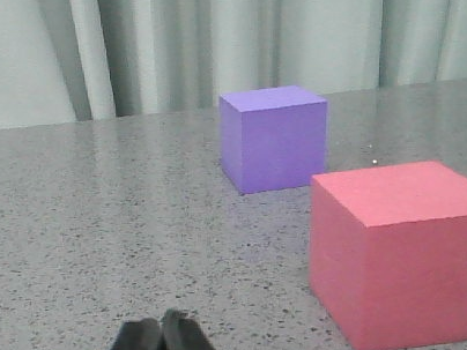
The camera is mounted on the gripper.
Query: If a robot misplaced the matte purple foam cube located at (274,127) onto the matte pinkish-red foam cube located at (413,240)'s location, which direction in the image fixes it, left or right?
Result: left
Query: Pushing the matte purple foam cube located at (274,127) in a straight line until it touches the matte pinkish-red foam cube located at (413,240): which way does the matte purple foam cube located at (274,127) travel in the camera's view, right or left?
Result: right
